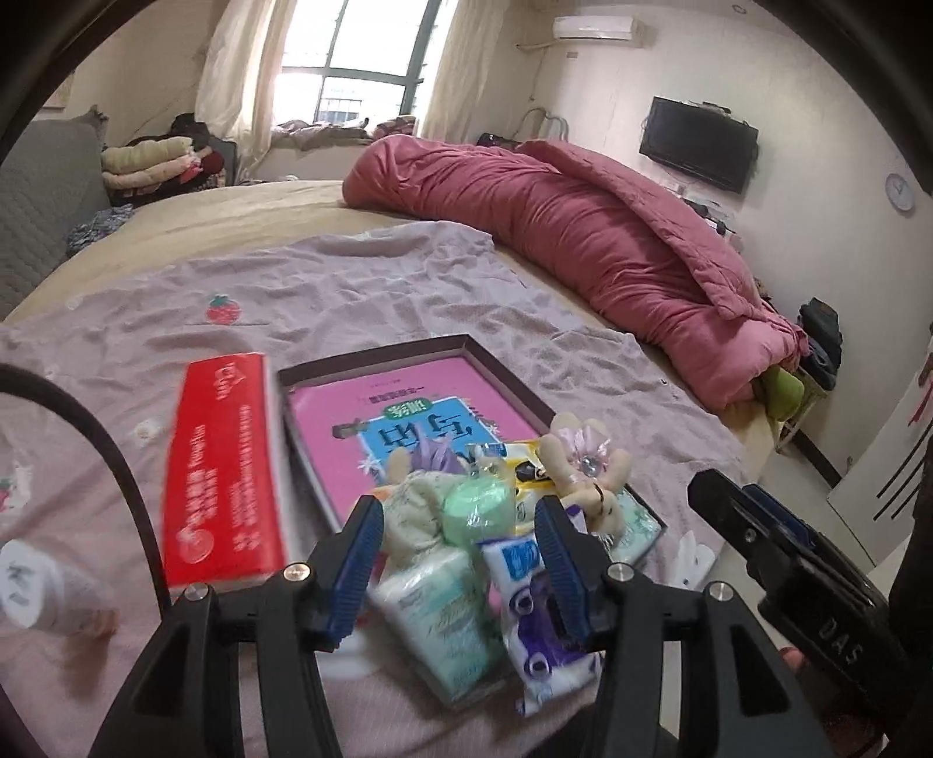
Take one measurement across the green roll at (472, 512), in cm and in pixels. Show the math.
Real span ≈ 4.4 cm
Edges: (441, 527), (513, 495)
Span in pixels = √((513 − 441)² + (527 − 495)²) = 79 px
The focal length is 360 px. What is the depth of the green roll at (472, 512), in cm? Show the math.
Depth = focal length × real span / span in pixels = 360 × 4.4 / 79 = 20.1 cm
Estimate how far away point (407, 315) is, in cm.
48.0
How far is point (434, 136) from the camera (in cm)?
235.7
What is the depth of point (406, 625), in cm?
15.0
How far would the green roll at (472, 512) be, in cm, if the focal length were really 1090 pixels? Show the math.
Depth = focal length × real span / span in pixels = 1090 × 4.4 / 79 = 60.7 cm
